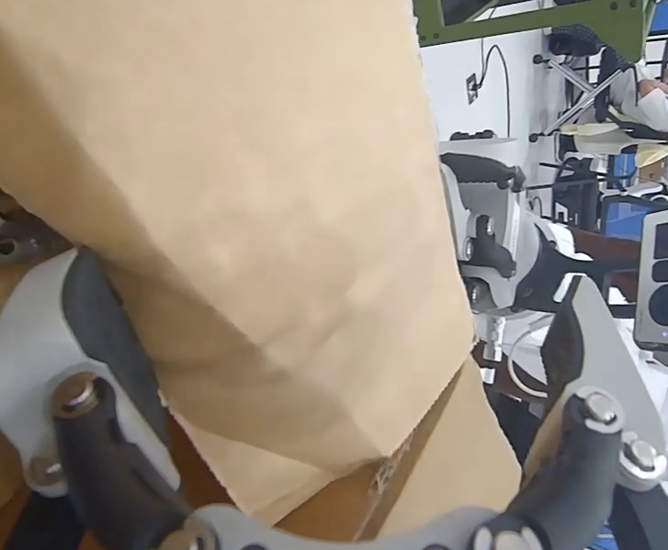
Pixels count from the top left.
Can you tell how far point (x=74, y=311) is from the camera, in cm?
Somewhere near 8.5 centimetres.
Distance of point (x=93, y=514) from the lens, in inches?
Estimated at 2.5 inches.
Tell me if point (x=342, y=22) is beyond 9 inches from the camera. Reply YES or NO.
NO
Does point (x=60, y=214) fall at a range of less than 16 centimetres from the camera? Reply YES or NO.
YES
